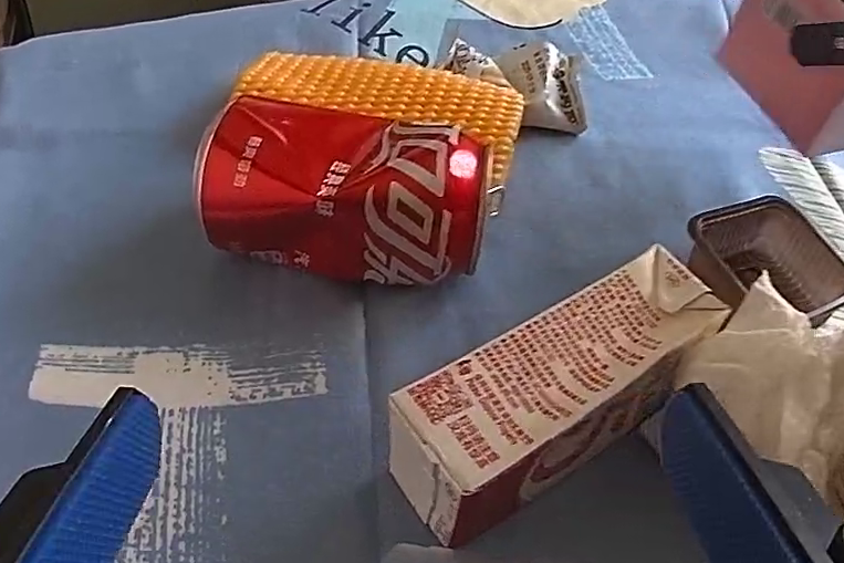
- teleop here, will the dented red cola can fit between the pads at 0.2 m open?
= yep
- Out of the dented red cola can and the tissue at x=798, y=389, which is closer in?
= tissue
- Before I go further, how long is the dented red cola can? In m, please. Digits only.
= 0.108
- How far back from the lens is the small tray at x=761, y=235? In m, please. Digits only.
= 0.291
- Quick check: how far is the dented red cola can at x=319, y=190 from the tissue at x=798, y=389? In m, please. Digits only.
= 0.173
